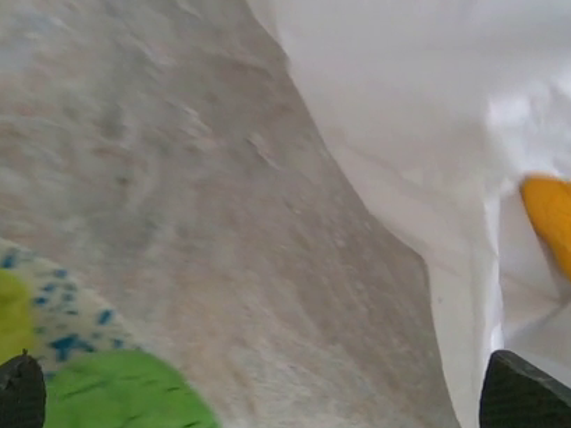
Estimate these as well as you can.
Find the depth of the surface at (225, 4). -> approximately 31.8 centimeters
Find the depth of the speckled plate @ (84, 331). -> approximately 21.2 centimeters
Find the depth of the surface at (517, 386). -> approximately 8.5 centimeters
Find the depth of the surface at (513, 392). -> approximately 8.7 centimeters
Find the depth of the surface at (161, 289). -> approximately 24.3 centimeters
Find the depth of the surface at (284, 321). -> approximately 26.7 centimeters
